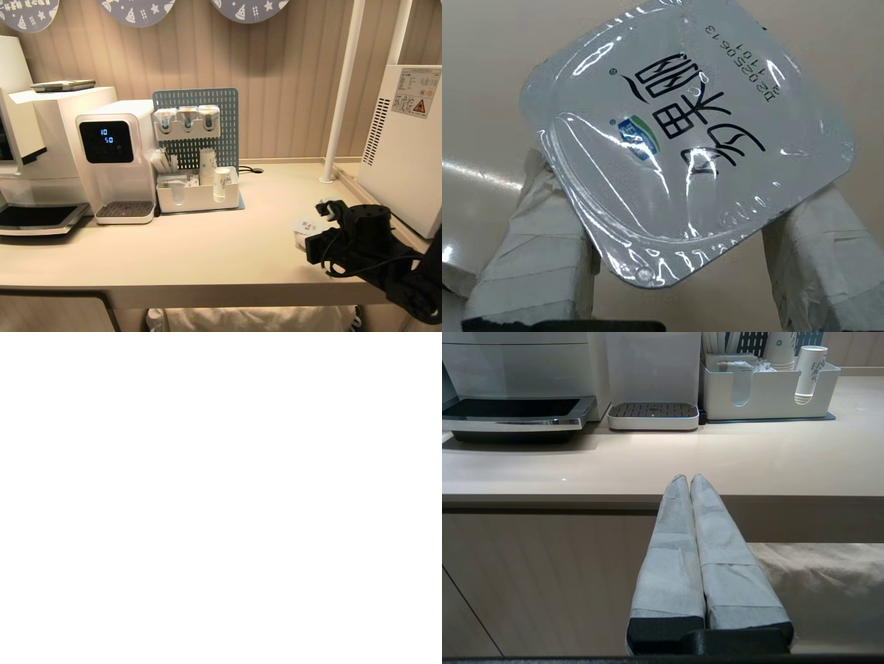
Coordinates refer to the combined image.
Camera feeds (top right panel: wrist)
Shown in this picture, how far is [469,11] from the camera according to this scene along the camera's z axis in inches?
11.31

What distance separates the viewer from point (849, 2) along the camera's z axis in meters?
0.300

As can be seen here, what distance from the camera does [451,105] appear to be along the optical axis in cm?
25.0

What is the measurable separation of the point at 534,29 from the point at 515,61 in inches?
1.22

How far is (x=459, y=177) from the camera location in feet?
0.748

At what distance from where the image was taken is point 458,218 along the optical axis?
0.218 meters

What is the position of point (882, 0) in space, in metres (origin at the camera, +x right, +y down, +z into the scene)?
(0.159, -0.121, 0.302)

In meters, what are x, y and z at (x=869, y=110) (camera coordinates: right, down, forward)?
(0.126, -0.035, 0.257)

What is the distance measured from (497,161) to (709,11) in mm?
163

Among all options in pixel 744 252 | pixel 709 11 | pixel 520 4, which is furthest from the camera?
pixel 520 4

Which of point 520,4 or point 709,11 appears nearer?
point 709,11

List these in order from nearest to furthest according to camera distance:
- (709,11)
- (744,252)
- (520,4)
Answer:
(709,11), (744,252), (520,4)

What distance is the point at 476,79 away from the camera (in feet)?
0.850

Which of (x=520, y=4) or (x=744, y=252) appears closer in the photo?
(x=744, y=252)

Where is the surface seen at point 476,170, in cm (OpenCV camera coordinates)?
(-10.8, 0.3, 23.1)

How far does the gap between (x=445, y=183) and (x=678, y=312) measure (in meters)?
0.145

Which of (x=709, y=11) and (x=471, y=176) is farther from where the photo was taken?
(x=471, y=176)

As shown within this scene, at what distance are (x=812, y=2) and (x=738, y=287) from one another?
0.213m

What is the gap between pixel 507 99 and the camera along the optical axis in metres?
0.253

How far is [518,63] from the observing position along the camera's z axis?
10.48 inches

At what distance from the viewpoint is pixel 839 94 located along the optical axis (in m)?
0.262

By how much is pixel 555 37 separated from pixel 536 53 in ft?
0.061

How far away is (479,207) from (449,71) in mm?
104
